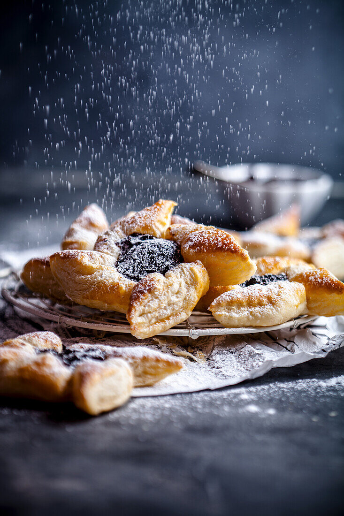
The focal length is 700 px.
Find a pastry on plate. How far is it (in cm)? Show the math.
Position in the image: (152, 268)
Edge pixels: (57, 280), (248, 255)
Span in the image = sqrt((248 - 57)^2 + (280 - 255)^2) = 193 px
Actual span ≈ 9.7 cm
Depth = focal length * actual span / span in the image = 700 * 9.7 / 193 = 35.2 cm
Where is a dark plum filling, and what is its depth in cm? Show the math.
Position in the image: (77, 355)
Edge pixels: (38, 352), (106, 355)
Span in the image = sqrt((106 - 38)^2 + (355 - 352)^2) = 68 px
Actual span ≈ 3.0 cm
Depth = focal length * actual span / span in the image = 700 * 3.0 / 68 = 30.9 cm
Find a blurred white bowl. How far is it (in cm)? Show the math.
Position in the image: (270, 189)
Edge pixels: (194, 168), (329, 194)
Span in the image = sqrt((329 - 194)^2 + (194 - 168)^2) = 137 px
Actual span ≈ 11.7 cm
Depth = focal length * actual span / span in the image = 700 * 11.7 / 137 = 59.8 cm
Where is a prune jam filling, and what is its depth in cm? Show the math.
Position in the image: (147, 256)
Edge pixels: (118, 259), (180, 253)
Span in the image = sqrt((180 - 118)^2 + (259 - 253)^2) = 62 px
Actual span ≈ 3.3 cm
Depth = focal length * actual span / span in the image = 700 * 3.3 / 62 = 37.3 cm
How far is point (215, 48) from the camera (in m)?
0.600
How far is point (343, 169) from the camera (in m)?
0.817
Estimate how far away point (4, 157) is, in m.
0.735
